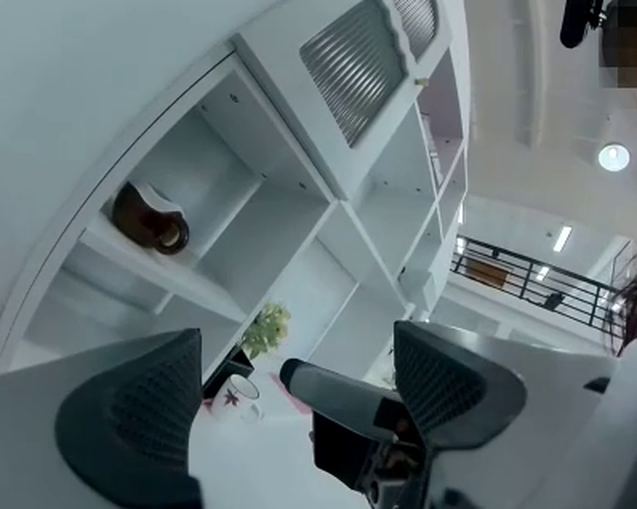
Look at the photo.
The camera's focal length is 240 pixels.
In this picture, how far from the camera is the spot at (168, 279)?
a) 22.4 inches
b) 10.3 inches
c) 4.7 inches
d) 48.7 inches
b)
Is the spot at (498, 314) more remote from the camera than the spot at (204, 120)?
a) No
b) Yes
b)
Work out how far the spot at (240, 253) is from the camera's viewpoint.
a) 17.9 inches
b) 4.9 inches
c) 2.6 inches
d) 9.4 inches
a)
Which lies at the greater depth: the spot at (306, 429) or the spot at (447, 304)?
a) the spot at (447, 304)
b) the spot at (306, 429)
a)
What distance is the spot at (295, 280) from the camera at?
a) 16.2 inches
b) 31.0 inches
b)
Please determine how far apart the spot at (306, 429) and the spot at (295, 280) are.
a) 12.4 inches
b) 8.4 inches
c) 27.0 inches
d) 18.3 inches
d)
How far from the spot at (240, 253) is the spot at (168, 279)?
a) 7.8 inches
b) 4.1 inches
a)
